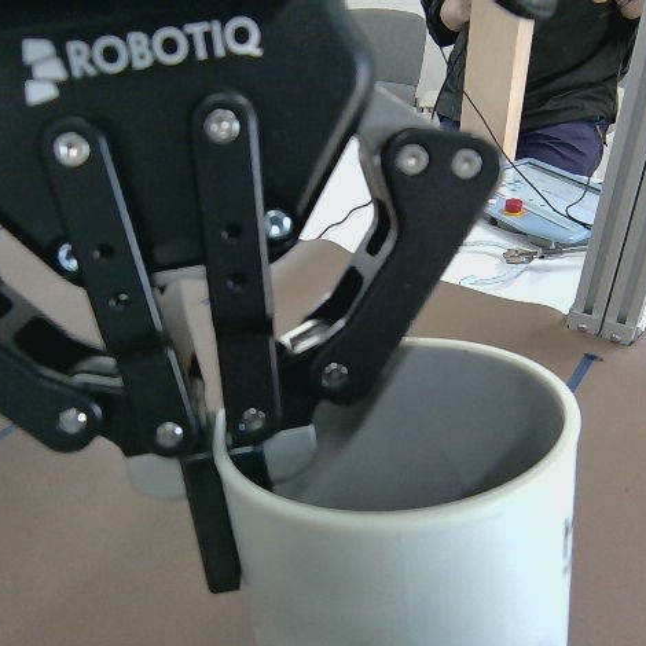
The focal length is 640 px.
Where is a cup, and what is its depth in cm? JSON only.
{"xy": [415, 543], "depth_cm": 11.7}
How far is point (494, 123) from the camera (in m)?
1.24
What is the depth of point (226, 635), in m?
0.40
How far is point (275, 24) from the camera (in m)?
0.11
